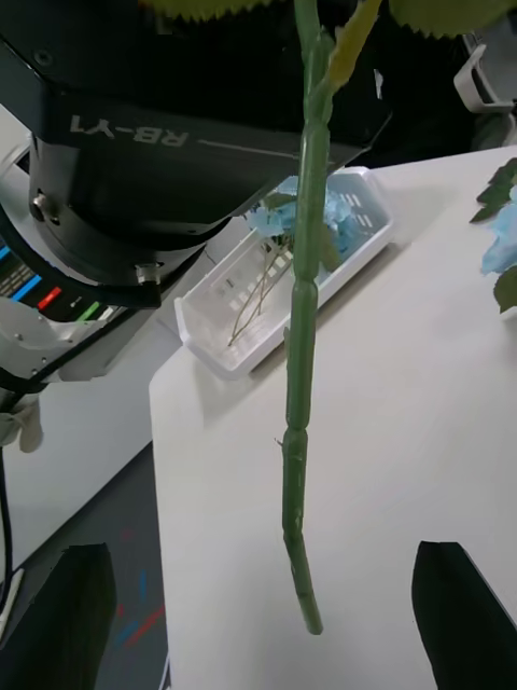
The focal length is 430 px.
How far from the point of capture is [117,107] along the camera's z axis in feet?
0.352

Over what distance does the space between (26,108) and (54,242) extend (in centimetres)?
8.8

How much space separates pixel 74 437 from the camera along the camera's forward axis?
2.759 meters

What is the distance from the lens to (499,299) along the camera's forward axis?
1.205 ft

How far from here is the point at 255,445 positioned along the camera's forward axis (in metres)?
0.530

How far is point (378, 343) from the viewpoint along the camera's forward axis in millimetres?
501

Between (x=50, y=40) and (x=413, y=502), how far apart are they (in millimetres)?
348

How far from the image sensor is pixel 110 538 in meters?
2.371

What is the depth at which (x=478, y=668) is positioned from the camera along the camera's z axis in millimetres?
77

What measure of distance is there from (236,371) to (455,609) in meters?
0.552

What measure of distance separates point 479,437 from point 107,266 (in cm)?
29.8

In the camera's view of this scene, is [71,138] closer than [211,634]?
Yes

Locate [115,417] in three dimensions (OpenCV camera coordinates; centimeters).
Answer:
(-90.7, 47.2, 279.9)

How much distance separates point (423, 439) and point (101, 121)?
13.49 inches

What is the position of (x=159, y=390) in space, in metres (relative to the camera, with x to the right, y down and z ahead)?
(-0.203, 0.097, 0.927)

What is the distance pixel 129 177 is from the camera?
0.139m

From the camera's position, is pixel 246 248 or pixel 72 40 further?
pixel 246 248

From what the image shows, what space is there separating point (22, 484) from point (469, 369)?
307.1 centimetres

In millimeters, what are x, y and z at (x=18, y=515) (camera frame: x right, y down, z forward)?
(-1575, 1140, 2821)

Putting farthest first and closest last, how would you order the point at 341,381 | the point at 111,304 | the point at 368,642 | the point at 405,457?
the point at 341,381, the point at 405,457, the point at 368,642, the point at 111,304

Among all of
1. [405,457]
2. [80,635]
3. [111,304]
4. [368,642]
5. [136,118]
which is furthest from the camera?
[405,457]

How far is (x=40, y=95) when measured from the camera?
0.103 metres

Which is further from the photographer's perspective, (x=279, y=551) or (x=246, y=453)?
(x=246, y=453)
